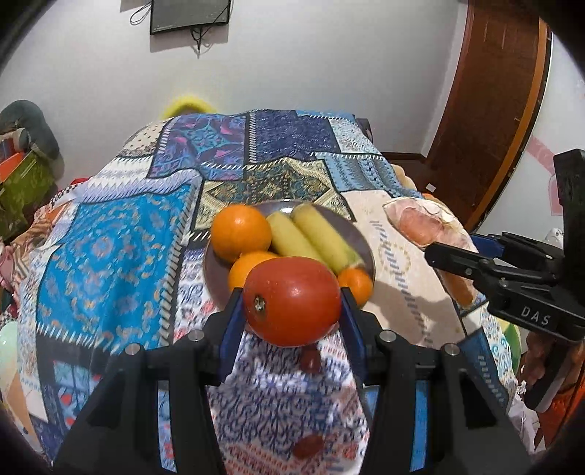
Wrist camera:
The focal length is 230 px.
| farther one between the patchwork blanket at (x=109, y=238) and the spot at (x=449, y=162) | The spot at (x=449, y=162) |
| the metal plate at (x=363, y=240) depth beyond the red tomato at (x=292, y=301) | 17.7 centimeters |
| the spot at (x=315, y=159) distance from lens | 44.6 centimeters |
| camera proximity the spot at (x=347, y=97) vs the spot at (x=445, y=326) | The spot at (x=445, y=326) |
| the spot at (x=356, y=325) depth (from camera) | 8.7 centimeters |
